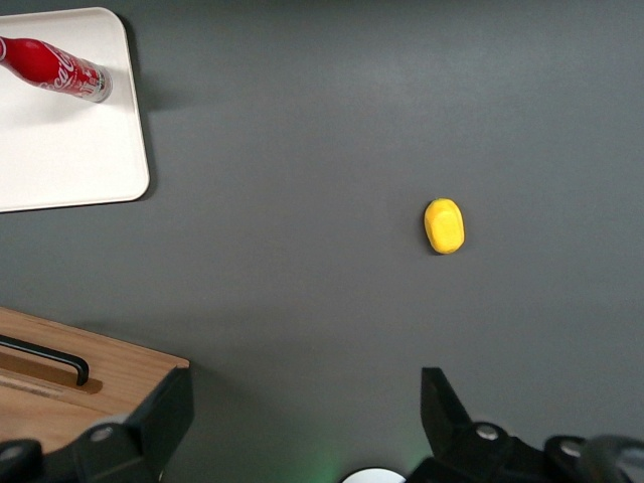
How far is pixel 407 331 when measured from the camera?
24.13 inches

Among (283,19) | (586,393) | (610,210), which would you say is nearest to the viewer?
(283,19)

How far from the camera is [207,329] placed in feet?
2.020

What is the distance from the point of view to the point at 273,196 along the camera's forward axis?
0.578 m

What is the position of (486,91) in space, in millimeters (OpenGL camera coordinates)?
(228, 215, -549)

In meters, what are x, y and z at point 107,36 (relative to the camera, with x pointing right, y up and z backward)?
(-0.310, 0.290, -0.542)

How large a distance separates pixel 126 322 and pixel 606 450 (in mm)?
642

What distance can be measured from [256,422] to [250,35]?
0.599m

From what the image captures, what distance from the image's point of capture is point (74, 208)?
0.585 meters

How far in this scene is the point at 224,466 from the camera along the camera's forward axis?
0.658m

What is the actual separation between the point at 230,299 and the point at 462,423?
538mm

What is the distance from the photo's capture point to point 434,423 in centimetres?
11.8

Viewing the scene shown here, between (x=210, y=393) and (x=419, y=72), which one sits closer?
(x=419, y=72)

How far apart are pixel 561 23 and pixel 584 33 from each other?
0.034 metres

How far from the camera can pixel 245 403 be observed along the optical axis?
0.637 metres

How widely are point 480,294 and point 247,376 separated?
1.294ft

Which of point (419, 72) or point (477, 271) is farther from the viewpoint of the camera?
point (477, 271)

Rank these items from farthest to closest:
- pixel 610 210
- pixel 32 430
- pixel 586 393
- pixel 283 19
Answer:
pixel 586 393 → pixel 610 210 → pixel 283 19 → pixel 32 430

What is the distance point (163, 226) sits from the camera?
588 millimetres

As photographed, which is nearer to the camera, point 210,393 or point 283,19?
point 283,19

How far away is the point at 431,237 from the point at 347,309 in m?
0.169

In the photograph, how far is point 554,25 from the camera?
20.97 inches

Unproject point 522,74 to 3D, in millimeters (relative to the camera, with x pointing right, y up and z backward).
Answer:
(278, 237, -544)
